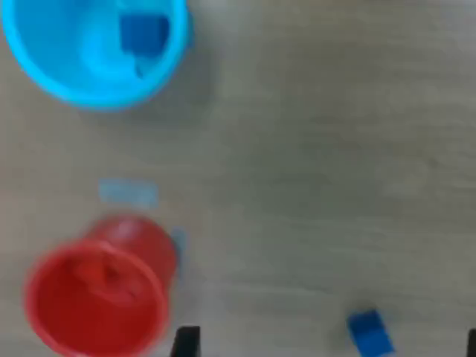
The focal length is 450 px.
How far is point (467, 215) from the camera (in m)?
0.34
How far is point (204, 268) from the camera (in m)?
0.37
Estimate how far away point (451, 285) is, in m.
0.36
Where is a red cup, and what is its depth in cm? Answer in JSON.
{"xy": [97, 300], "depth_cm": 36.5}
